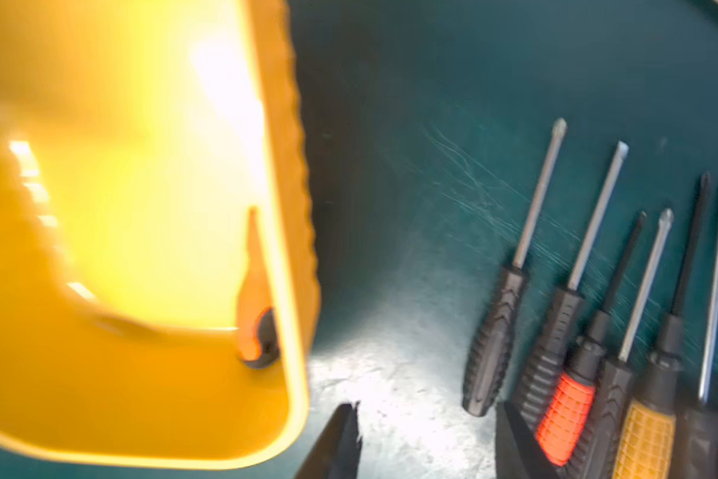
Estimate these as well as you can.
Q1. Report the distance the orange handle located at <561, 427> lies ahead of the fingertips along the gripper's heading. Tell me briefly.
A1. Looks like 7cm.

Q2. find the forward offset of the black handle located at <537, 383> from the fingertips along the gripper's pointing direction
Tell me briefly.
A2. 8cm forward.

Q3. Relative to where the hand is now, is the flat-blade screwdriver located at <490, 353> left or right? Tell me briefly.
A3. Looks like right.

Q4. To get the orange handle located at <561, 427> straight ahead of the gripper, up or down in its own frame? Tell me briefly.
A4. Go down.

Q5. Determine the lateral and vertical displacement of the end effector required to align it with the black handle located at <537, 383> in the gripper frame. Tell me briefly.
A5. It's 6cm to the right and 7cm down.

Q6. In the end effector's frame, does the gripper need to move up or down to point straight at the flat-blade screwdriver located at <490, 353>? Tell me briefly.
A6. Shift down.

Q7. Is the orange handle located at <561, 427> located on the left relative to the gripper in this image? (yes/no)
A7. no

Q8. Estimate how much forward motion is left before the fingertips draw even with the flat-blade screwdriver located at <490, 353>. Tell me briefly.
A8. Approximately 9cm.

